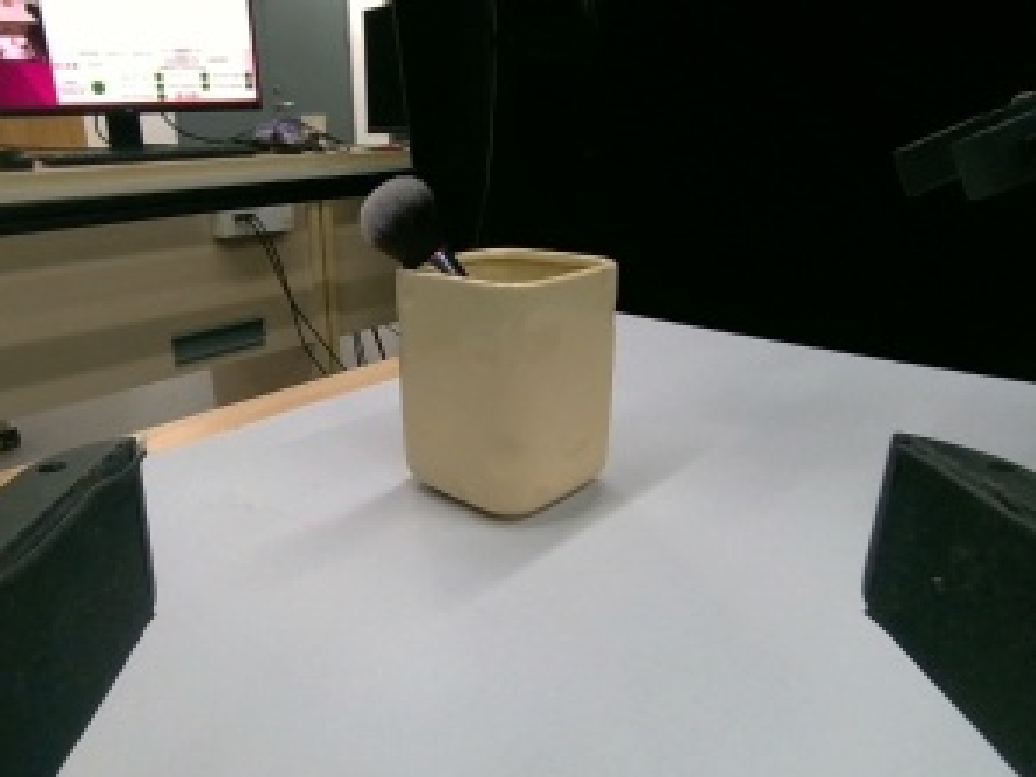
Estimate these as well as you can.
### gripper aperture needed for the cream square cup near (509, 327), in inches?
about 3.8 in

